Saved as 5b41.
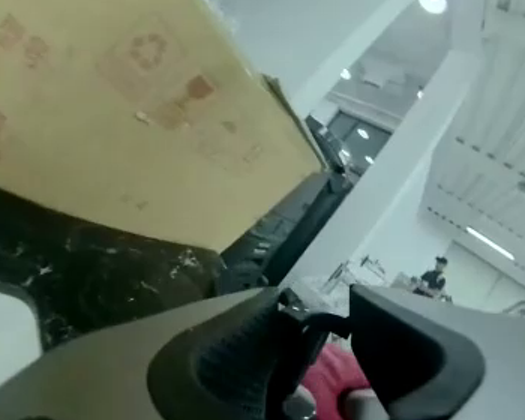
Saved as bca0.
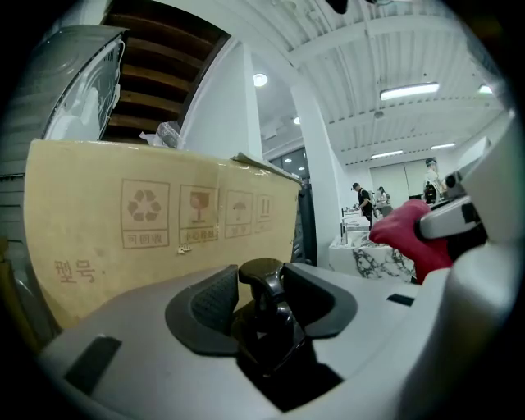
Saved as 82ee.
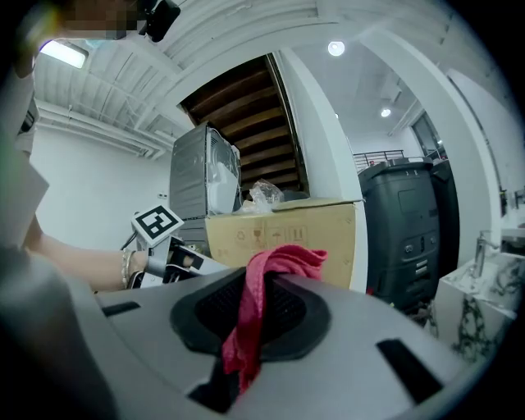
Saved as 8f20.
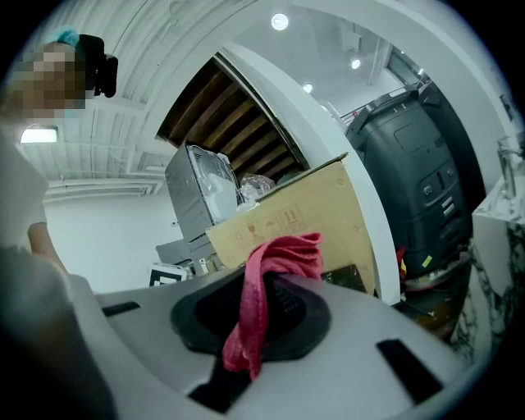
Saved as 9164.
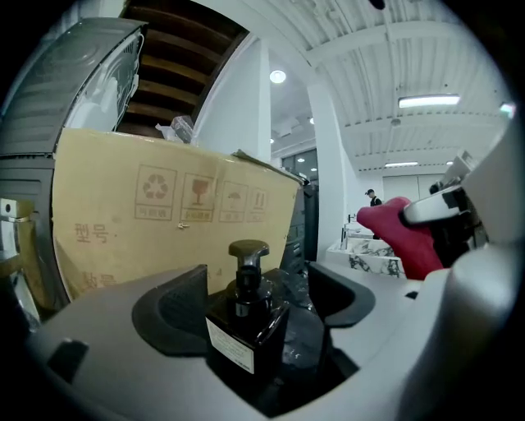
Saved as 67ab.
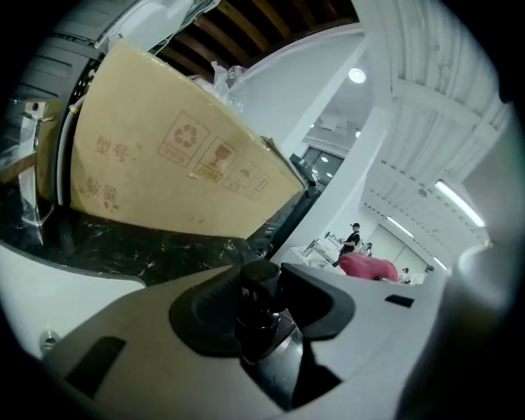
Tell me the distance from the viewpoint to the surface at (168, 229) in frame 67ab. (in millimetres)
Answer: Roughly 233 mm from the viewpoint.
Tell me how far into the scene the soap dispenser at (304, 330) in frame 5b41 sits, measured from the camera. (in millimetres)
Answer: Roughly 99 mm.
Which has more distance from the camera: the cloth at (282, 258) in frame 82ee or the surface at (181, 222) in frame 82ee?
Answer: The surface at (181, 222) in frame 82ee is the more distant one.
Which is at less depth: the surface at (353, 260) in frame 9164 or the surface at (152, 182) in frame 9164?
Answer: Going with the surface at (152, 182) in frame 9164.
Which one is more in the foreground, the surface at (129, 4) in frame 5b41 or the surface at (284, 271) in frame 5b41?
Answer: The surface at (129, 4) in frame 5b41 is the nearer one.
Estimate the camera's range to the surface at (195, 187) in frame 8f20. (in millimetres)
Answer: Around 899 mm.
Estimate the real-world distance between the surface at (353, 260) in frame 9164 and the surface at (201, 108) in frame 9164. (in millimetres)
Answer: Looks like 2177 mm.
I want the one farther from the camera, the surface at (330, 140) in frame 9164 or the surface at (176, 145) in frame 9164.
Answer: Probably the surface at (330, 140) in frame 9164.
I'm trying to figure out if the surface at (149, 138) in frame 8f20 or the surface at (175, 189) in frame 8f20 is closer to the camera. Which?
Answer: The surface at (175, 189) in frame 8f20 sits closer.
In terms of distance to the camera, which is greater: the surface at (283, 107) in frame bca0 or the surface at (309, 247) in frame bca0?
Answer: The surface at (283, 107) in frame bca0 is further.
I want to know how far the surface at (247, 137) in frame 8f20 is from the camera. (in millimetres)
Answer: Looks like 1597 mm.
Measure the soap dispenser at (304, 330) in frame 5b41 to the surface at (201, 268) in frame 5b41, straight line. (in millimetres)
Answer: Straight line: 279 mm.
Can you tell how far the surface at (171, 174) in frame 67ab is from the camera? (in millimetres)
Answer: Roughly 168 mm from the viewpoint.
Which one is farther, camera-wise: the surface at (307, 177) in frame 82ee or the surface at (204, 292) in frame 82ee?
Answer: The surface at (307, 177) in frame 82ee is further.
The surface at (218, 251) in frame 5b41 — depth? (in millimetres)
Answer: The surface at (218, 251) in frame 5b41 sits about 456 mm away.
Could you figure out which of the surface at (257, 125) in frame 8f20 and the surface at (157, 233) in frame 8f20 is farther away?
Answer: the surface at (157, 233) in frame 8f20
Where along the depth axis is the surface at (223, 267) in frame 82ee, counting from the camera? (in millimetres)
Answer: Roughly 186 mm from the viewpoint.
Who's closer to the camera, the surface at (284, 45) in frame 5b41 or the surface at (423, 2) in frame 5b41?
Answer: The surface at (284, 45) in frame 5b41 is nearer the lens.
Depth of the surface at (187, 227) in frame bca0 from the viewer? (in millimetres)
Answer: 130 mm from the camera.
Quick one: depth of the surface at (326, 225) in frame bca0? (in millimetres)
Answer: I'd estimate 1086 mm.
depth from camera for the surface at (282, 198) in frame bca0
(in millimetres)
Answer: Its depth is about 275 mm.
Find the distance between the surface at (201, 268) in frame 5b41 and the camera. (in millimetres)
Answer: About 352 mm from the camera.
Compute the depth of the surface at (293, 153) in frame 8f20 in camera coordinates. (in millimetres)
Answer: Somewhere near 1865 mm.
